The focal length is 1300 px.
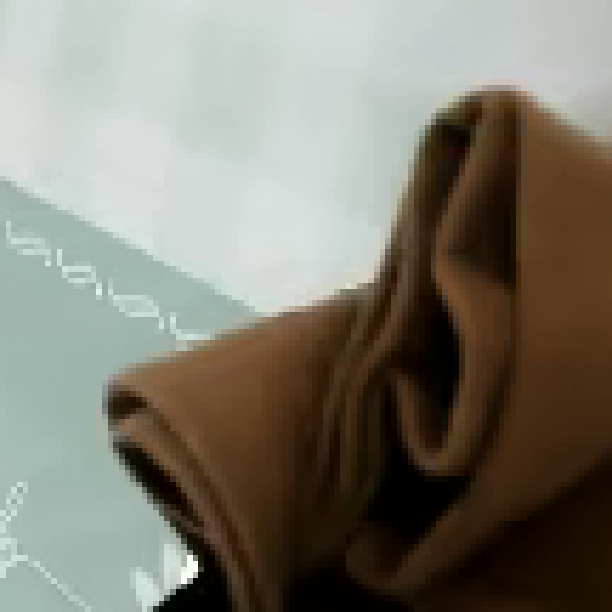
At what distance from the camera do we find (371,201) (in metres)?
0.375

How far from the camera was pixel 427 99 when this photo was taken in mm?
357

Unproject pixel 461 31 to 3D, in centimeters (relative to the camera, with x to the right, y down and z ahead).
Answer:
(4.1, -7.3, 34.9)

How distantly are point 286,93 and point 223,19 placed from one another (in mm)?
40

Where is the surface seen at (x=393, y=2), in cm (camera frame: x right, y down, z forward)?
(2.5, -8.5, 36.7)

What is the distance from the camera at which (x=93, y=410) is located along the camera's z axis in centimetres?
48.1

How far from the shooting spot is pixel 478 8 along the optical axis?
34.4 centimetres

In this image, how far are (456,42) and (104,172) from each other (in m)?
0.168

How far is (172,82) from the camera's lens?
442 mm

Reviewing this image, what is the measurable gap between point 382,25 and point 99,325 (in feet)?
0.557

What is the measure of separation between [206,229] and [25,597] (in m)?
0.190

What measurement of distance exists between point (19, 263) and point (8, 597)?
13.9 centimetres

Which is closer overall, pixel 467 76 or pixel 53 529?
pixel 467 76

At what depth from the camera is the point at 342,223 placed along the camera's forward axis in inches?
15.09

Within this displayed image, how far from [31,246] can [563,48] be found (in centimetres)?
25.6

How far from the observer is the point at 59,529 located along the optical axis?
50.2cm

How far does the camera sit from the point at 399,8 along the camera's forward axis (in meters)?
0.365

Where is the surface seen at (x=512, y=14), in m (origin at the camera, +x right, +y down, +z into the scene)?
(0.053, -0.075, 0.336)

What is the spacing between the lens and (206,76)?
428 millimetres
